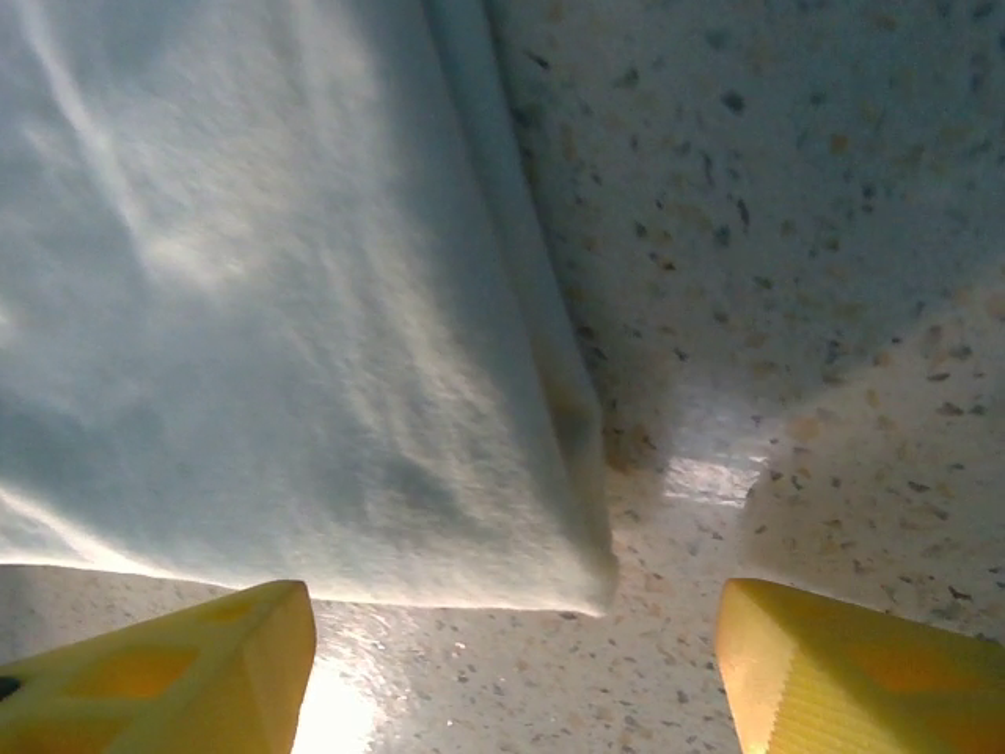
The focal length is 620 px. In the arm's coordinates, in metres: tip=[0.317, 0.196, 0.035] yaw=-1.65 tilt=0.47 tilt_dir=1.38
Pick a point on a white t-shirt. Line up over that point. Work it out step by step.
White t-shirt: at (589, 585)
Where the gripper would land: (554, 552)
Gap right in the picture ≈ 0.006 m
Gap up in the picture ≈ -0.006 m
Picture right, in the arm's axes = (cos(yaw), sin(yaw)) = (cos(-1.65), sin(-1.65)) = (-0.079, -0.997)
Picture up, in the arm's axes = (-sin(yaw), cos(yaw)) = (0.997, -0.079)
Move = gap right × picture right + gap up × picture up = 0.006 × (-0.079, -0.997) + (-0.006) × (0.997, -0.079) = (-0.006, -0.006) m
Goal = tip + move = (0.317, 0.196) + (-0.006, -0.006) = (0.311, 0.190) m
Length of the move = √((-0.006)² + (-0.006)²) = 0.008 m
Lined up already (within 0.02 m)? 0.008 < 0.02, so yes
